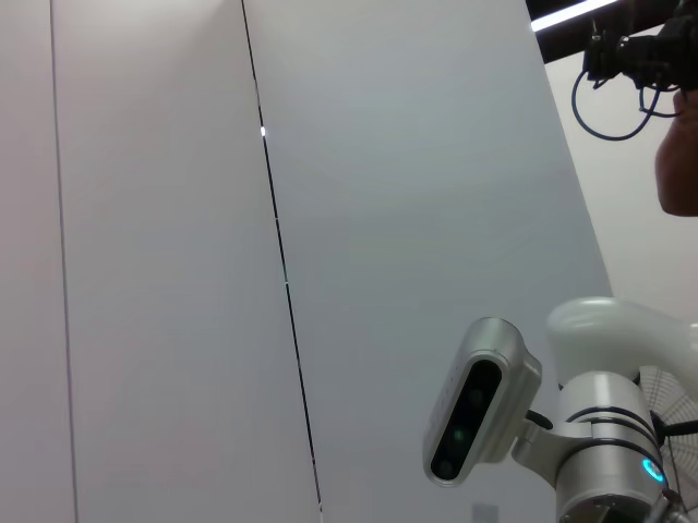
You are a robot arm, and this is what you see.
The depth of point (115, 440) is 54 centimeters.
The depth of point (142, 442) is 57 centimeters.
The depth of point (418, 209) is 90 centimeters.
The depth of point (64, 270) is 54 centimeters.
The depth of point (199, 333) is 70 centimeters.
